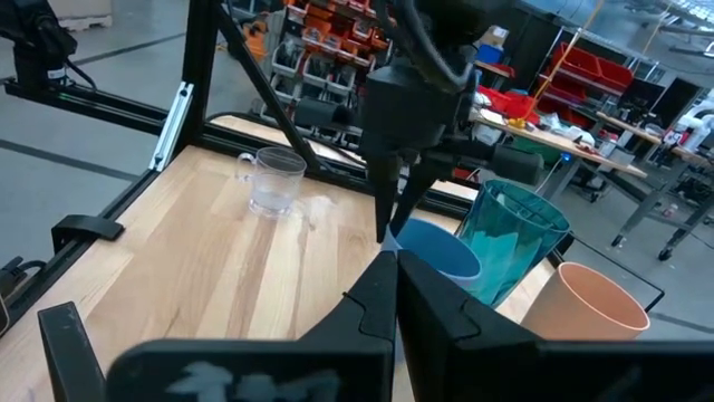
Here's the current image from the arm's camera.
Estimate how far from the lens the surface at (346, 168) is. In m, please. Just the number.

0.72

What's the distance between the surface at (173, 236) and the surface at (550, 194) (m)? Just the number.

3.23

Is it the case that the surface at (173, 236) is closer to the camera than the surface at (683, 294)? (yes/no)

yes

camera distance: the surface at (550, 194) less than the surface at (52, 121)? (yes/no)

no

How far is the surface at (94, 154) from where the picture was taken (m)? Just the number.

1.88

